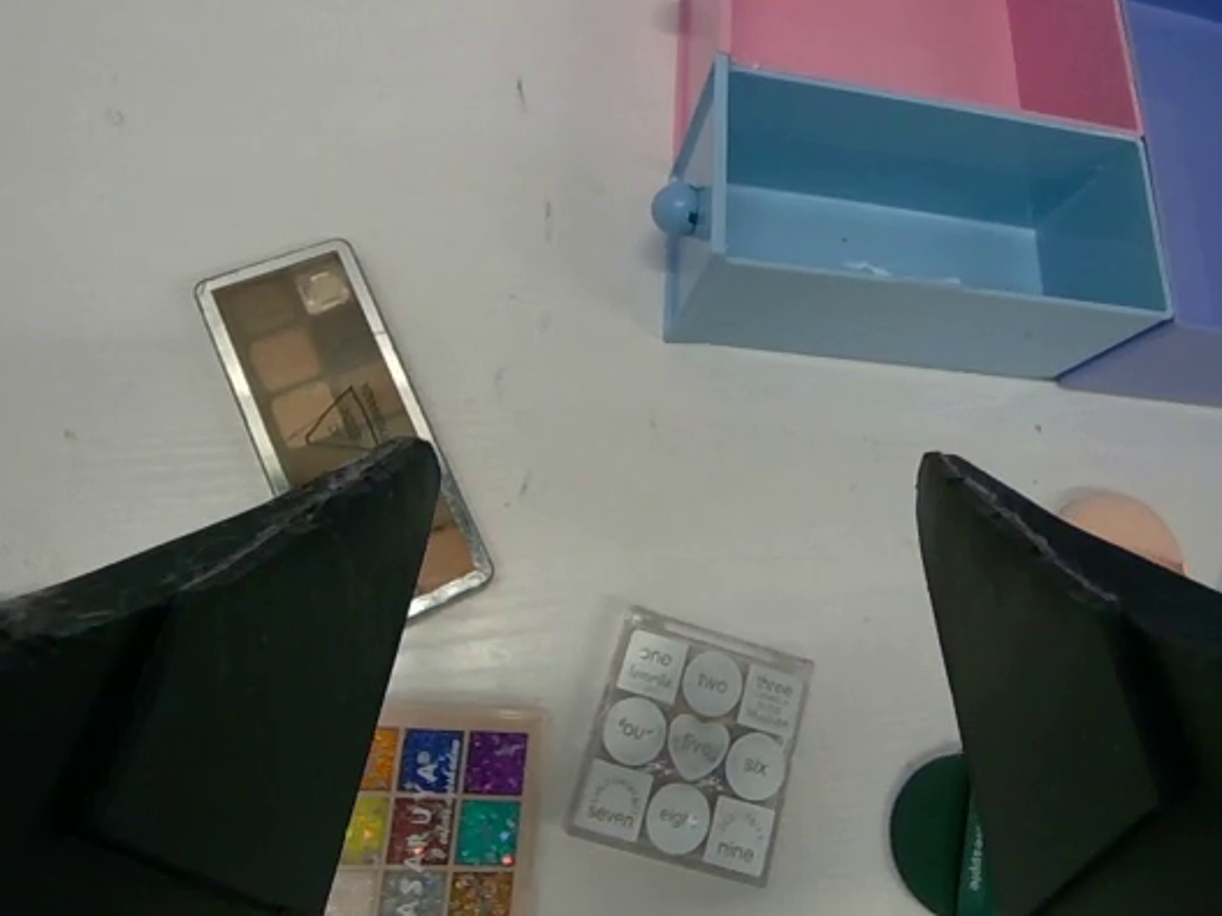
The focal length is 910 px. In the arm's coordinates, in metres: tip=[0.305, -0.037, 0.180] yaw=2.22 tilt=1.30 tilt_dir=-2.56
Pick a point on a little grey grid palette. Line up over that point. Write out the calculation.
Little grey grid palette: at (692, 743)
Going straight down, the gripper lands at: (560, 611)
Error right in the picture ≈ 0.043 m
Error up in the picture ≈ -0.039 m
Picture right, in the arm's axes = (cos(yaw), sin(yaw)) = (cos(2.22), sin(2.22)) = (-0.605, 0.797)
Picture up, in the arm's axes = (-sin(yaw), cos(yaw)) = (-0.797, -0.605)
Move = error right * picture right + error up * picture up = 0.043 * (-0.605, 0.797) + (-0.039) * (-0.797, -0.605) = (0.005, 0.058) m
New position = tip + move = (0.305, -0.037) + (0.005, 0.058) = (0.310, 0.021) m
Distance to move = sqrt(0.005^2 + 0.058^2) = 0.058 m
Already lined up (within 0.02 m)? 0.058 >= 0.02, so no
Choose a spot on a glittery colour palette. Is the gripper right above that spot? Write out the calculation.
Glittery colour palette: at (430, 801)
Going straight down, the gripper lands at: (560, 611)
Error right in the picture ≈ -0.034 m
Error up in the picture ≈ -0.057 m
Picture right, in the arm's axes = (cos(yaw), sin(yaw)) = (cos(2.22), sin(2.22)) = (-0.605, 0.797)
Picture up, in the arm's axes = (-sin(yaw), cos(yaw)) = (-0.797, -0.605)
Move = error right * picture right + error up * picture up = -0.034 * (-0.605, 0.797) + (-0.057) * (-0.797, -0.605) = (0.066, 0.007) m
New position = tip + move = (0.305, -0.037) + (0.066, 0.007) = (0.371, -0.030) m
Distance to move = sqrt(0.066^2 + 0.007^2) = 0.066 m
Lined up (within 0.02 m)? 0.066 >= 0.02, so no
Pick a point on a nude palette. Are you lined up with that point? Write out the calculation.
Nude palette: at (337, 411)
Going straight down, the gripper lands at: (560, 611)
Error right in the picture ≈ -0.078 m
Error up in the picture ≈ 0.059 m
Picture right, in the arm's axes = (cos(yaw), sin(yaw)) = (cos(2.22), sin(2.22)) = (-0.605, 0.797)
Picture up, in the arm's axes = (-sin(yaw), cos(yaw)) = (-0.797, -0.605)
Move = error right * picture right + error up * picture up = -0.078 * (-0.605, 0.797) + 0.059 * (-0.797, -0.605) = (0.000, -0.098) m
New position = tip + move = (0.305, -0.037) + (0.000, -0.098) = (0.305, -0.135) m
Distance to move = sqrt(0.000^2 + (-0.098)^2) = 0.098 m
Lined up (within 0.02 m)? 0.098 >= 0.02, so no
